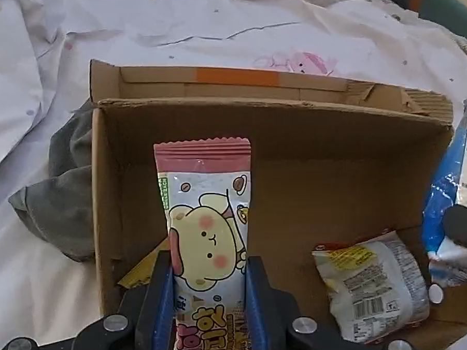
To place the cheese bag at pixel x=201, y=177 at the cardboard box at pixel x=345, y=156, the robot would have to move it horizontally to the right in the image.
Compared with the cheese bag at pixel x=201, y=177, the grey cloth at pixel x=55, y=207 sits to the left in the photo.
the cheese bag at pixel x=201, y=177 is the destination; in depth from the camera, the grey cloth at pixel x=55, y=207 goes closer
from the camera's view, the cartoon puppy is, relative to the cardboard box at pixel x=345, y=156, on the left.
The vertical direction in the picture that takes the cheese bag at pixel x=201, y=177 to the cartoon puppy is down.
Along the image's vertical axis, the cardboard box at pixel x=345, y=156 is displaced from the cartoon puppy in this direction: up.
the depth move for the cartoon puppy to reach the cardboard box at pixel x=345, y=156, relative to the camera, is farther
